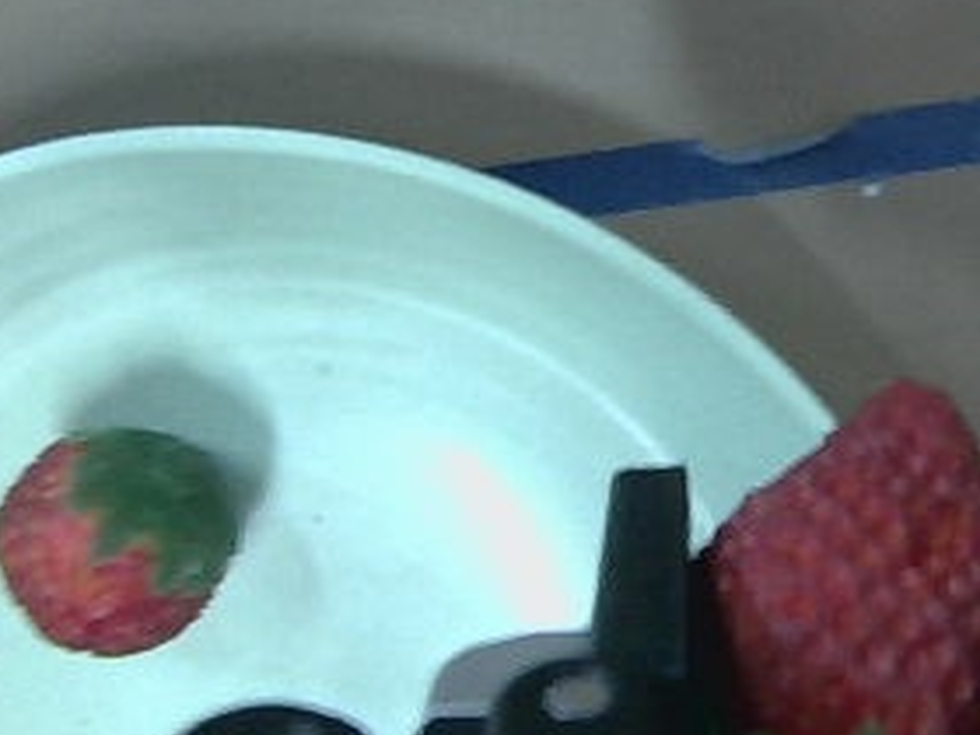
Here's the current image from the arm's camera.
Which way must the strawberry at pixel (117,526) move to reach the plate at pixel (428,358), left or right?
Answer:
right
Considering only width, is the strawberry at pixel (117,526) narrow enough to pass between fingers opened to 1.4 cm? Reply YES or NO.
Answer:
NO
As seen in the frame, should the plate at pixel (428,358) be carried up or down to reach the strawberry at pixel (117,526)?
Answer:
down
